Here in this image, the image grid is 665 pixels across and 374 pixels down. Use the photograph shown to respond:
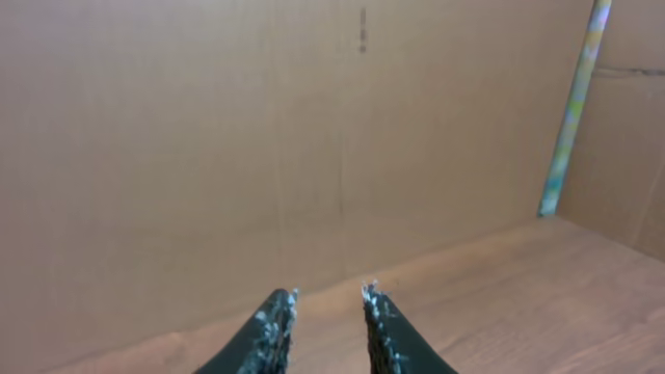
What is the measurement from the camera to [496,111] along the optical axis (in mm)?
824

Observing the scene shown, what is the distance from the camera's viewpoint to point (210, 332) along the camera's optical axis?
2.200 ft

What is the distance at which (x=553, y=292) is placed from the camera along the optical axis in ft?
2.436

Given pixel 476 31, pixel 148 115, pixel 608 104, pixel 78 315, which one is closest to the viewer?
pixel 148 115

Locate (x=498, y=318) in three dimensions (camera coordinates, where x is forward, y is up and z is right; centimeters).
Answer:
(67.8, -26.5, 33.3)

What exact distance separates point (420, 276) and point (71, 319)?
27.79 inches

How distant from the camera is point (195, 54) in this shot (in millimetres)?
532

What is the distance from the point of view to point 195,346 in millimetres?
642

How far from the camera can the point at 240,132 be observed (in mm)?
601

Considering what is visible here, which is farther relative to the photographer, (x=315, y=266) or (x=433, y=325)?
(x=315, y=266)

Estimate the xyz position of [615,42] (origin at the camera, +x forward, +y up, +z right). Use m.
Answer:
(0.832, 0.362, 0.701)

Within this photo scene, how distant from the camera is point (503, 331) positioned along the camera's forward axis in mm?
648

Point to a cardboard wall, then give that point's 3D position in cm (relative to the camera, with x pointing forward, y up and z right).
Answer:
[209, 136], at (58.2, 8.8, -21.4)

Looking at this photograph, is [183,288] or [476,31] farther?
[476,31]

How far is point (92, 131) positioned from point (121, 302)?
318mm

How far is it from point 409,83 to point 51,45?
1.967 ft

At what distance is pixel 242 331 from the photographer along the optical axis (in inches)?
2.69

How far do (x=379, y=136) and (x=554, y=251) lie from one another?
581 mm
